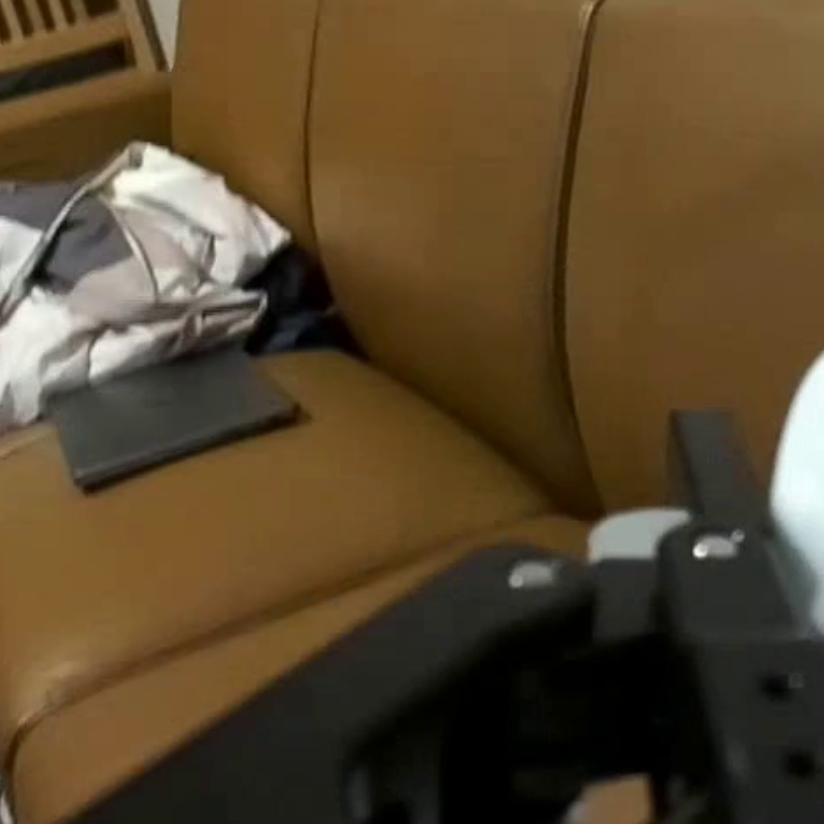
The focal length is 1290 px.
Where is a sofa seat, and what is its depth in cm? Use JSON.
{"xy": [93, 581], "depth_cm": 112.3}
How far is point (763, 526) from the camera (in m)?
0.13
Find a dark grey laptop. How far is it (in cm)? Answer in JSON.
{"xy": [186, 405], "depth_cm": 136.9}
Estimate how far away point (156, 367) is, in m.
1.48
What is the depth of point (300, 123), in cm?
158.0
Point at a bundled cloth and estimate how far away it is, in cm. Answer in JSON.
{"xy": [7, 291], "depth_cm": 151.4}
